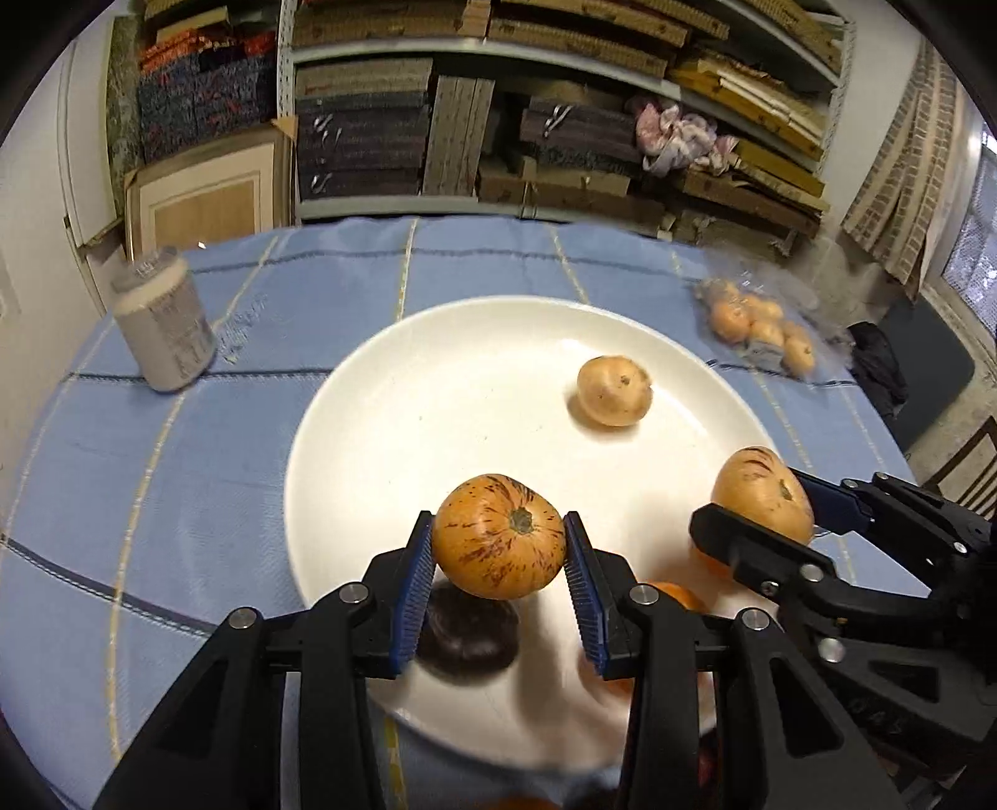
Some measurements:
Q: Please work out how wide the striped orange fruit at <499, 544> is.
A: 0.039 meters
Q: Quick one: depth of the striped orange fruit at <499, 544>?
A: 0.098 meters
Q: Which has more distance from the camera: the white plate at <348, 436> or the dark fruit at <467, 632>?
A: the white plate
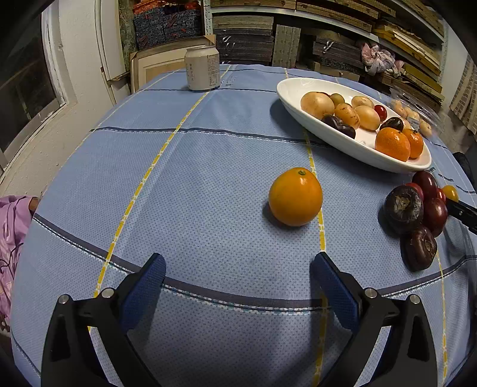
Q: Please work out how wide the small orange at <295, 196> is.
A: 0.037 meters
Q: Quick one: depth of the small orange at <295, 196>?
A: 0.106 meters
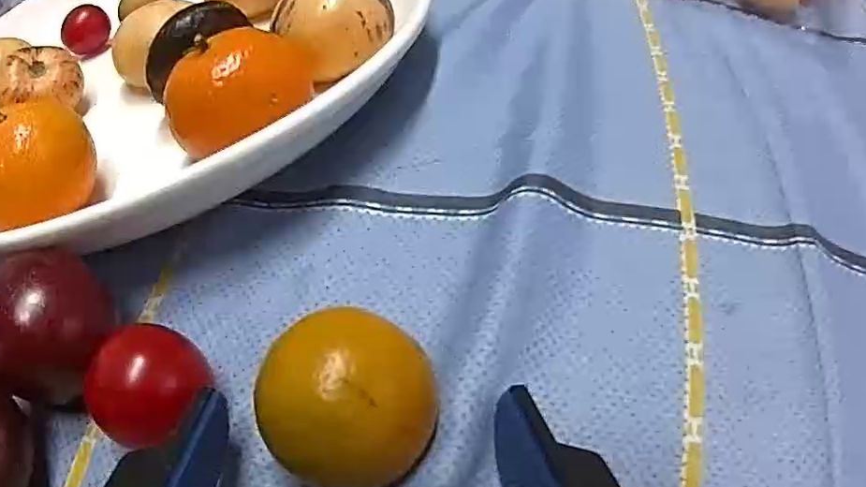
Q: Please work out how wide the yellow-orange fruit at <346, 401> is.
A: 0.038 meters
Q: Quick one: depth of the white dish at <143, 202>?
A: 0.137 meters
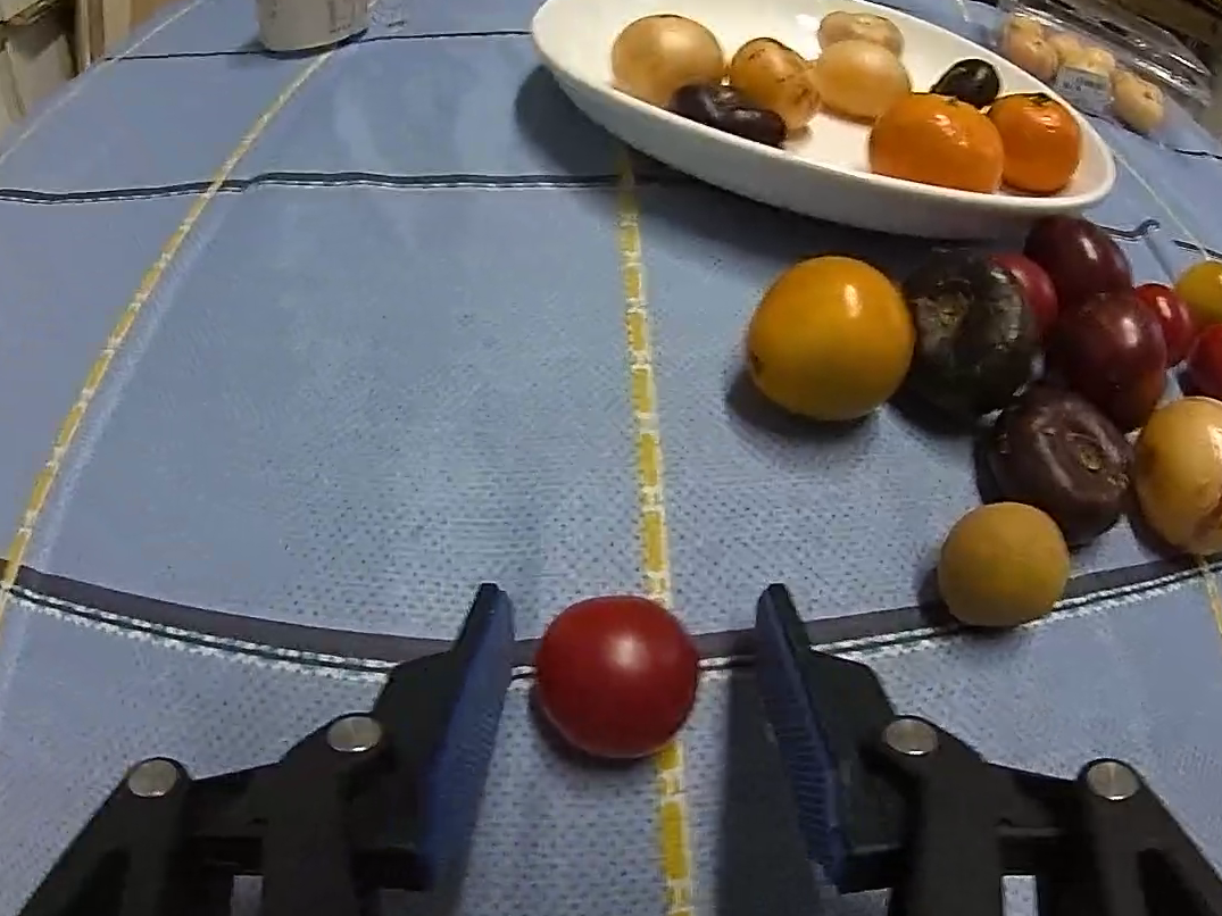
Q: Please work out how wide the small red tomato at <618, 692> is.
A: 0.026 meters
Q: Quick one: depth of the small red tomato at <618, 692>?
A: 0.103 meters
